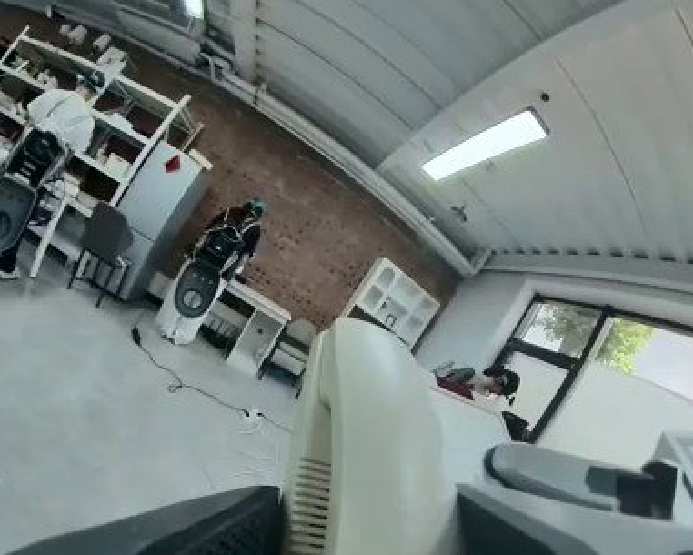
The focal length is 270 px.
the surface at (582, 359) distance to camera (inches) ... 77.3
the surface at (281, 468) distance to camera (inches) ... 55.9
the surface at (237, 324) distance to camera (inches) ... 118.7
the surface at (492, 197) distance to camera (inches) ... 104.1
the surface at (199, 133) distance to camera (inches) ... 117.8
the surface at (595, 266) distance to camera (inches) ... 80.7
